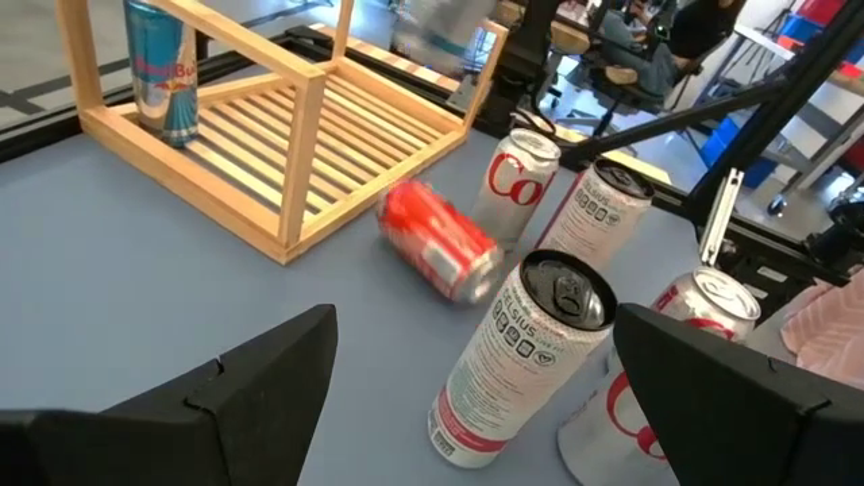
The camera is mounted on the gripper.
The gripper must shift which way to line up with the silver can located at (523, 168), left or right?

right

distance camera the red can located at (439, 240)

about 13.9 inches

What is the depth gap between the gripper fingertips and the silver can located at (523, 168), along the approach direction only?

about 12.4 inches

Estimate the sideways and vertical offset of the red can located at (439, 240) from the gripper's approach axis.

left: 0.3 inches, down: 2.4 inches

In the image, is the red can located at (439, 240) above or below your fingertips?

above

